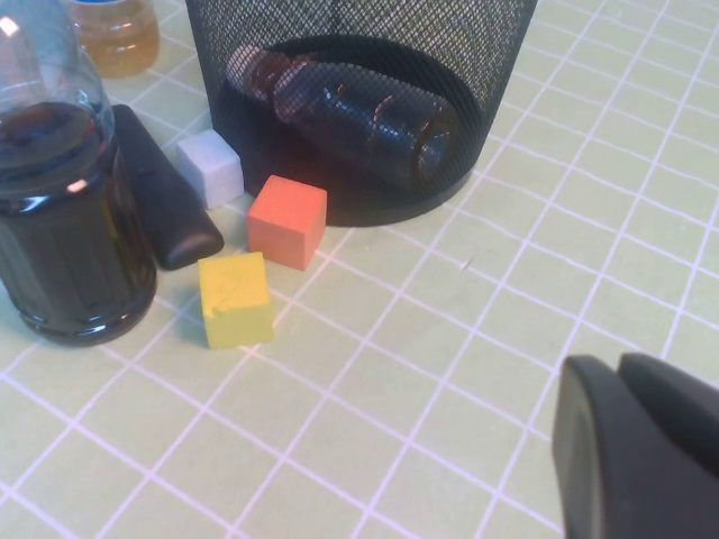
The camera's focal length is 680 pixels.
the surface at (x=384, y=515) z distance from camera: 32 cm
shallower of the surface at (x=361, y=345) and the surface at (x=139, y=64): the surface at (x=361, y=345)
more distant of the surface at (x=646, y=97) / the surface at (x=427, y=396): the surface at (x=646, y=97)
